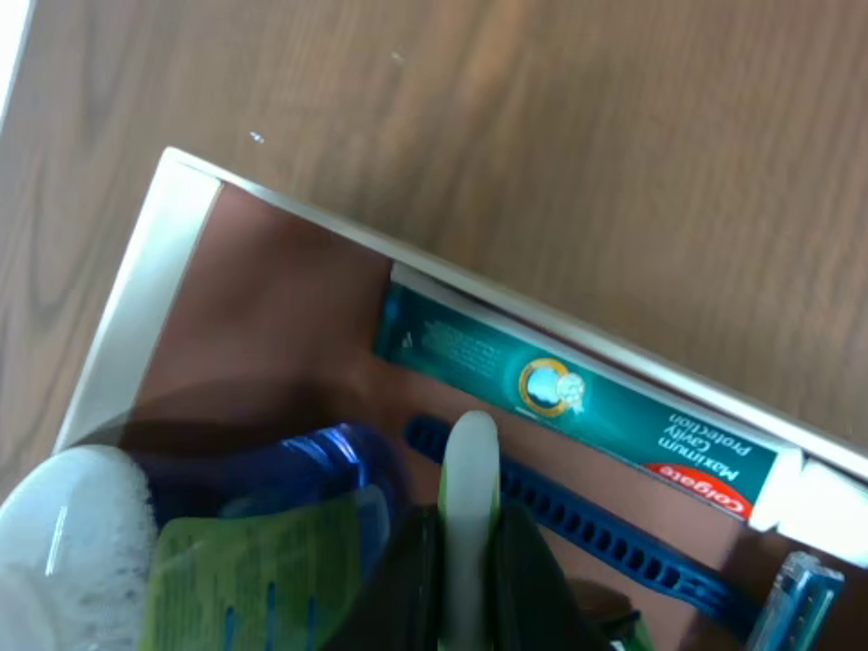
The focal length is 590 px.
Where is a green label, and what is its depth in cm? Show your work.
Pixel: (635, 440)
Endpoints: (557, 430), (585, 367)
Apparent size = √((585 - 557)² + (430 - 367)²) = 69 px
Actual size ≈ 1.8 cm
Distance = focal length × actual size / apparent size = 590 × 1.8 / 69 = 15.4 cm
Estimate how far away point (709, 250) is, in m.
0.154
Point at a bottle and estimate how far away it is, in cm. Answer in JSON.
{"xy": [47, 590], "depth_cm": 10.2}
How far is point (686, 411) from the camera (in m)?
0.137
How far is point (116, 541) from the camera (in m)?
0.110
